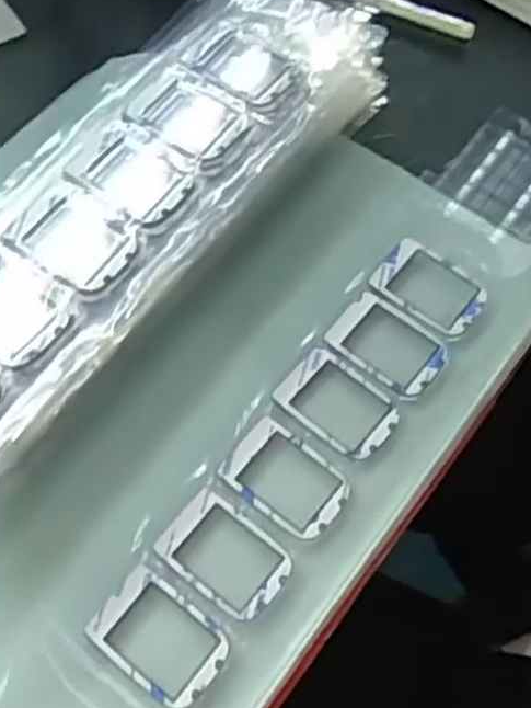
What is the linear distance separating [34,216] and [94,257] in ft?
0.11

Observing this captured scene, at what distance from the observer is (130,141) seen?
1.262 ft

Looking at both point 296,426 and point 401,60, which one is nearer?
point 296,426

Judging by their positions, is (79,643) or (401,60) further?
(401,60)

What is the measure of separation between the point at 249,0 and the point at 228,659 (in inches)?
12.02

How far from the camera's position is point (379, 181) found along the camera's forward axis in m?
0.46

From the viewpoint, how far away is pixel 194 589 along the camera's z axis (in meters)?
0.35

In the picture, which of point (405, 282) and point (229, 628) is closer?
point (229, 628)

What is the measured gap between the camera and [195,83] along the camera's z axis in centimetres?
39.8

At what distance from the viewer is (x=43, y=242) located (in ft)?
1.18

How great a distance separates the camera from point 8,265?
0.35m

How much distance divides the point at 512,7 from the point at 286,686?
398 millimetres

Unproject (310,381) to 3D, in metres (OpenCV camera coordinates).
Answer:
(0.020, 0.013, 0.396)

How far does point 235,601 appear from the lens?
349mm

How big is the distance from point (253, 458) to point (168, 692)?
100 millimetres

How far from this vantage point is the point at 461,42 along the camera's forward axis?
1.674 ft

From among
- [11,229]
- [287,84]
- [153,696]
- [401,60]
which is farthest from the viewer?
[401,60]

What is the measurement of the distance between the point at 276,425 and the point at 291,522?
0.142 feet

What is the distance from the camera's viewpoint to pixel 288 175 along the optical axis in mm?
418

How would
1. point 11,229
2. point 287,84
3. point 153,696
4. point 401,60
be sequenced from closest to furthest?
point 153,696 < point 11,229 < point 287,84 < point 401,60

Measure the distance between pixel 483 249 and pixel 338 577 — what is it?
190 millimetres

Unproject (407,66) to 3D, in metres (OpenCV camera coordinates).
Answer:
(0.079, -0.159, 0.487)

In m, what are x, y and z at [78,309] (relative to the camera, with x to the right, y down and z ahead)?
(-0.075, -0.018, 0.348)
